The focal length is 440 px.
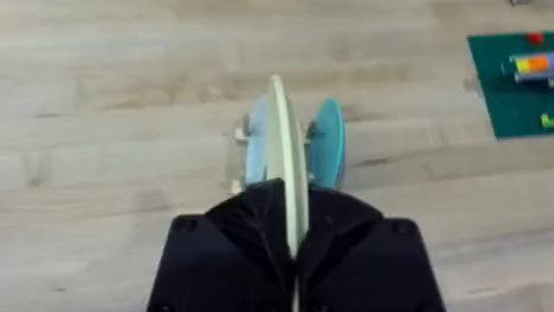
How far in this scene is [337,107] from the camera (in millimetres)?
451

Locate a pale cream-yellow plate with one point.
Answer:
(279, 143)

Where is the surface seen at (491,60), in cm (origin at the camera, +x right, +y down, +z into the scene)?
(30.5, -13.7, 61.2)

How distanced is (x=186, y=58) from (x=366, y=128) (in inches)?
10.01

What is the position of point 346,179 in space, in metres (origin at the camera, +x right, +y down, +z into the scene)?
(0.086, 0.029, 0.541)

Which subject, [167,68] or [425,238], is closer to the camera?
[425,238]

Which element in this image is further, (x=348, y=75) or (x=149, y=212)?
(x=348, y=75)

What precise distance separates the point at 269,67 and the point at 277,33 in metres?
0.054

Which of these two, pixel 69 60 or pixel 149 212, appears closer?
pixel 149 212

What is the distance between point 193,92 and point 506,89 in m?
0.428

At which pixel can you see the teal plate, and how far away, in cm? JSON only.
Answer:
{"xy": [329, 149], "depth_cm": 46.6}

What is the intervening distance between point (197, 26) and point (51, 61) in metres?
0.191

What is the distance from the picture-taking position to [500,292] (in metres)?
0.507

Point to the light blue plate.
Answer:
[259, 158]

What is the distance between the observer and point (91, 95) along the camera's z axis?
0.557 m

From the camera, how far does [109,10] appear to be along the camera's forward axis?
1.974 ft

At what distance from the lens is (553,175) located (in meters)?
0.560

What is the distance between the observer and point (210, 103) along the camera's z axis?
1.851ft

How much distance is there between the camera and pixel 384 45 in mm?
611

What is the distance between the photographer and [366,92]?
1.915ft
